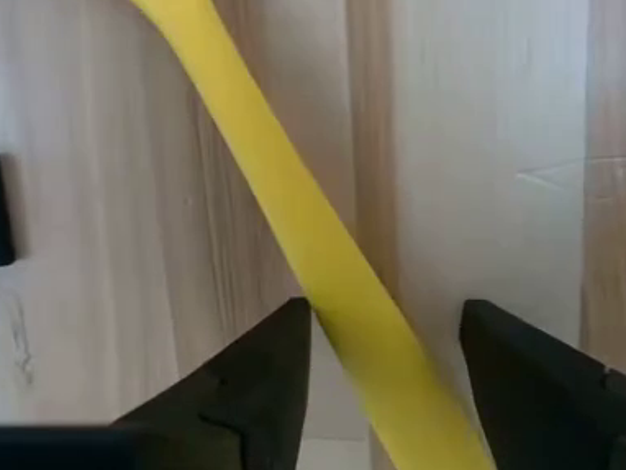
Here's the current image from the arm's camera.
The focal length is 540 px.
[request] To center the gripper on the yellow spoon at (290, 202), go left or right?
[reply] left
